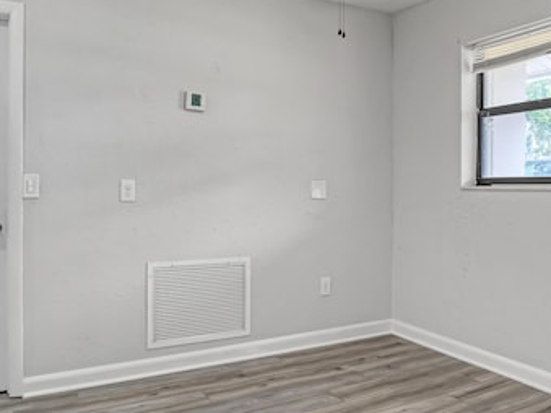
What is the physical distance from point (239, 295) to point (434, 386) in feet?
4.32

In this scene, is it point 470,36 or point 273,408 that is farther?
point 470,36

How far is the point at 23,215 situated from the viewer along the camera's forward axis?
3.06 meters

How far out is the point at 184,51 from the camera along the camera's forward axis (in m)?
3.43

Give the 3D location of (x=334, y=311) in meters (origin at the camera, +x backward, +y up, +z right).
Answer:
(-4.00, -0.75, 0.43)

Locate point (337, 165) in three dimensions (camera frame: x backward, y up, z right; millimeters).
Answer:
(-3993, 304, 455)

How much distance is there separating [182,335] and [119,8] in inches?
78.2

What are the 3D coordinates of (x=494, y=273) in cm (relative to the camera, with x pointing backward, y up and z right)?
(-335, -41, 136)

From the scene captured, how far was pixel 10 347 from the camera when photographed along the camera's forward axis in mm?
3076

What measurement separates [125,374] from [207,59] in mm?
1961

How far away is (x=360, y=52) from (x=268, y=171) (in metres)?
1.17

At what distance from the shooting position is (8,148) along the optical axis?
3.05 m

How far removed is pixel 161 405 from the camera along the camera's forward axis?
2.95 m

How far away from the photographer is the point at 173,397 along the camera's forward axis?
3.06m

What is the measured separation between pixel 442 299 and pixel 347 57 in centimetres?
186

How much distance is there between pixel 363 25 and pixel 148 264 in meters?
2.31

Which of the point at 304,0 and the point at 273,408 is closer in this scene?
the point at 273,408

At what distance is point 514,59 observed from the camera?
3226 mm

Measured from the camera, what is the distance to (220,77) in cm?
354

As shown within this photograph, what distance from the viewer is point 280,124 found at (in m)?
3.76

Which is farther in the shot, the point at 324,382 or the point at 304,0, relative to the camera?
the point at 304,0
